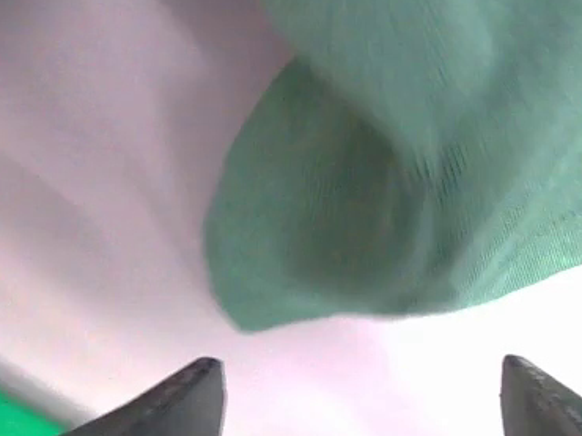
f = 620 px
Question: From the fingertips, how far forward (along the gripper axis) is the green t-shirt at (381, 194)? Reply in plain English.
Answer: Projected onto the approach axis, the distance from the fingertips to the green t-shirt at (381, 194) comes to 3.5 centimetres.

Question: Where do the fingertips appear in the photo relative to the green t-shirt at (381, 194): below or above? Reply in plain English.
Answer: The fingertips appear below the green t-shirt at (381, 194) in the photo.

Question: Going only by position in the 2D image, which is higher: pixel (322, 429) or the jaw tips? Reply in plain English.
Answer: In the 2D image, the jaw tips appear higher than pixel (322, 429).

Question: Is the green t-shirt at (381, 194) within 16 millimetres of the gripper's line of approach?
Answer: No.

